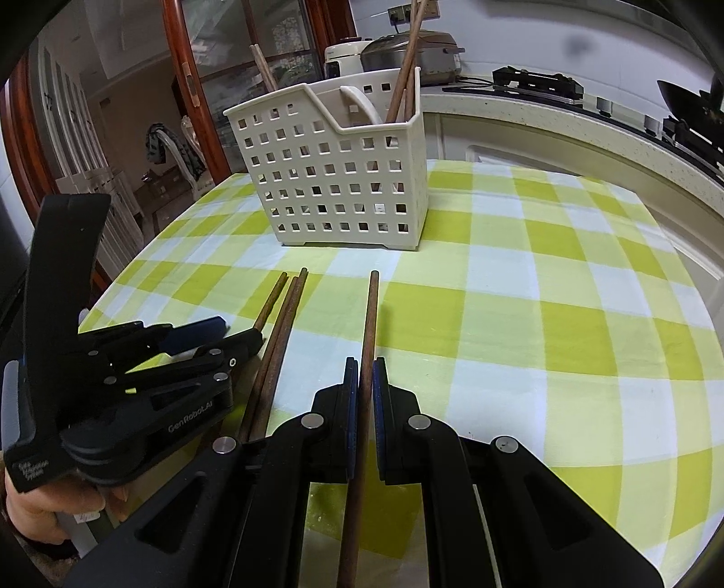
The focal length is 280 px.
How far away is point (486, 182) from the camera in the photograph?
0.31 m

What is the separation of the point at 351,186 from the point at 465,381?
6.25 inches

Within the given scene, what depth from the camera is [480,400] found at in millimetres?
134

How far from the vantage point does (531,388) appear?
0.426 feet

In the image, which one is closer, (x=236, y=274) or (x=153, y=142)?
(x=236, y=274)

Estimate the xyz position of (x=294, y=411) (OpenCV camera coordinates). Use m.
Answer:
(-0.039, 0.068, 0.148)

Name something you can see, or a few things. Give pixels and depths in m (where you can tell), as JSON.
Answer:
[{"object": "kitchen counter", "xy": [543, 117], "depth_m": 0.307}, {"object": "round table", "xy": [565, 289], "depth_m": 0.173}, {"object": "rice cooker", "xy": [439, 60]}, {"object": "cream perforated utensil basket", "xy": [343, 176], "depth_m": 0.198}]

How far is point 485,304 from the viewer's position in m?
0.18

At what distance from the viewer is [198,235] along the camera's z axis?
0.36 m

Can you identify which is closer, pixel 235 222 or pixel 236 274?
pixel 236 274

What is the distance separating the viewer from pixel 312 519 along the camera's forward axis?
10.3 cm

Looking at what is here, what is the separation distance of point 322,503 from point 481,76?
1193mm

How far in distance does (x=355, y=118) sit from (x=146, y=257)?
15.54 inches

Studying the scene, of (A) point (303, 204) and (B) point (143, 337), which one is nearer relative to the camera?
(B) point (143, 337)

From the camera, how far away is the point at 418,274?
21.2cm

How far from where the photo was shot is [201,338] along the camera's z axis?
0.584ft

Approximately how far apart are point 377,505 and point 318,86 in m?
0.32

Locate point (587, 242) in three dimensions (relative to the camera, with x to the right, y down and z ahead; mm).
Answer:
(220, -52, 205)
